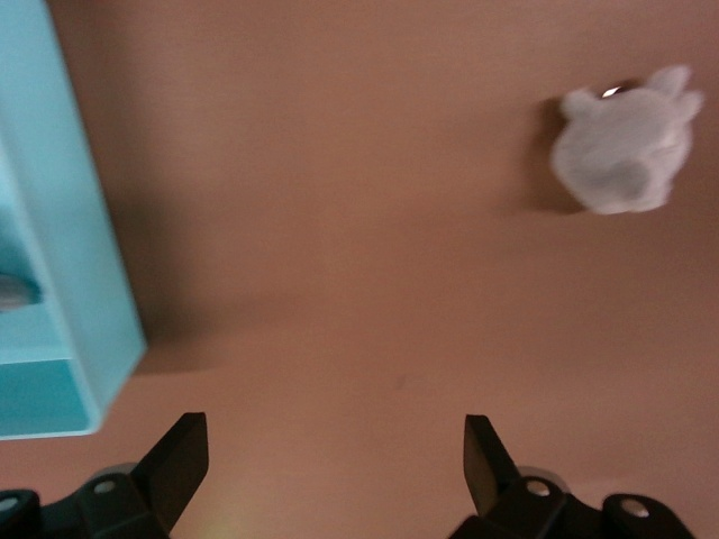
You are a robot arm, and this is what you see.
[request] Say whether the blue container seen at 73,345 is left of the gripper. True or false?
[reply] true
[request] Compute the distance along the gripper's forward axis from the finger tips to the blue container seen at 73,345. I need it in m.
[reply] Estimated 0.137 meters.
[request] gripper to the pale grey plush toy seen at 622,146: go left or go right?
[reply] Right, that's it.
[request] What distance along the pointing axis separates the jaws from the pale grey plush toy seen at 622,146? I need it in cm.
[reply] Around 14.6 centimeters forward.
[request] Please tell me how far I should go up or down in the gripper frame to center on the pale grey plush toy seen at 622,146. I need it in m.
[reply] Move the gripper 0.138 meters up.
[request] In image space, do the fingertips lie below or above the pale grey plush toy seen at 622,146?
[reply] In the picture, the fingertips are below the pale grey plush toy seen at 622,146.
